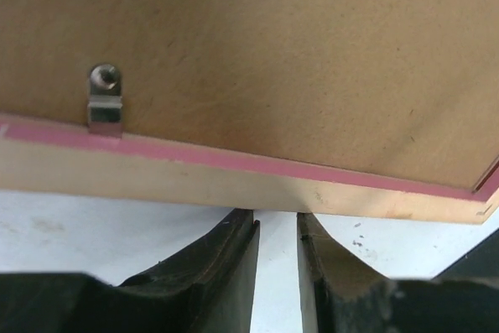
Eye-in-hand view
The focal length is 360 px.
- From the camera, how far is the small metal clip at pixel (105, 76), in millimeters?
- 99 mm
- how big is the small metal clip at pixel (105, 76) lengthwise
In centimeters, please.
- 2.0 cm
